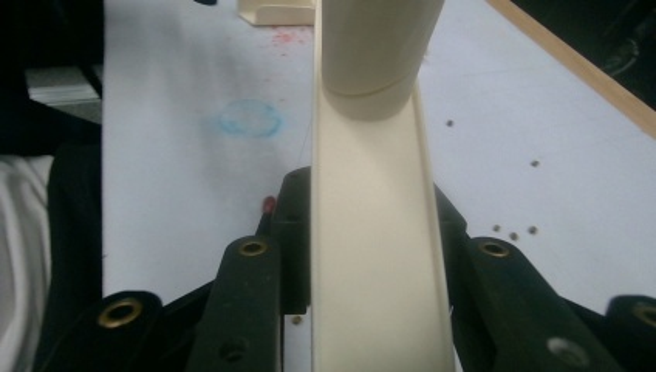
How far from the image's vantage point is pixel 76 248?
202 millimetres

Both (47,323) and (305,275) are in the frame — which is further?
(47,323)

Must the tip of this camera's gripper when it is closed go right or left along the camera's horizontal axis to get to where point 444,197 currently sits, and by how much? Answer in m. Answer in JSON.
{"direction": "right", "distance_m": 0.022}

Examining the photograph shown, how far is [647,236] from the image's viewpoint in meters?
0.26

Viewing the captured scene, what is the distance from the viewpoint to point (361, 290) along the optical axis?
0.07m

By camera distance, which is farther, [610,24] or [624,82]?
[624,82]

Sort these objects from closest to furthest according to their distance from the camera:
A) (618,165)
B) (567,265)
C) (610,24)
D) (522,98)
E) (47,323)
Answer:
(47,323), (567,265), (618,165), (522,98), (610,24)

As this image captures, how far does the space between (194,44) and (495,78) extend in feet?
1.04

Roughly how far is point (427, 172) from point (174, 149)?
0.21 m

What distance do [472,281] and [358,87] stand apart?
0.06 m

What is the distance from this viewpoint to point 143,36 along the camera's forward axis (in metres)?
0.32

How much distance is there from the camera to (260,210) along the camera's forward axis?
0.728ft

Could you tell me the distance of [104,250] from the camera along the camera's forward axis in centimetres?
19.2

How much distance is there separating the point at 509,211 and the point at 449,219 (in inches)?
8.03

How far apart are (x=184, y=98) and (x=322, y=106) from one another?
22.0cm

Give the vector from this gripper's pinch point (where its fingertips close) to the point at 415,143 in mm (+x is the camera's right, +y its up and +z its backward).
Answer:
(14, 18, 24)

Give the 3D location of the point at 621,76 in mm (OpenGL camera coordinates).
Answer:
(1323, 491, -1505)

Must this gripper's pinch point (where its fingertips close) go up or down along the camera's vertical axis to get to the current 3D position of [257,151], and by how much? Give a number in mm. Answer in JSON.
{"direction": "up", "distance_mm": 32}

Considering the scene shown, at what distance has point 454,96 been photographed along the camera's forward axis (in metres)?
0.33

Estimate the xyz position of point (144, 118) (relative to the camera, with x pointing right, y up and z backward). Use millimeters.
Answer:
(-140, 51, -256)

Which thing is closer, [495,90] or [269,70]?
[269,70]

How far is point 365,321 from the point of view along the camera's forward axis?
0.221 feet

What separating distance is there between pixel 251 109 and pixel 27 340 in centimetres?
20.0

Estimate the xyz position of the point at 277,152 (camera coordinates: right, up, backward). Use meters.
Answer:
(-0.037, 0.025, -0.254)

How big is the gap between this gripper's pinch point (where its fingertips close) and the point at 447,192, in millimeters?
165

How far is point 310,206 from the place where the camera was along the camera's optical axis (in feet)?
0.29

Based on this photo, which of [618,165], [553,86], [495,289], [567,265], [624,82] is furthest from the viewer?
[624,82]
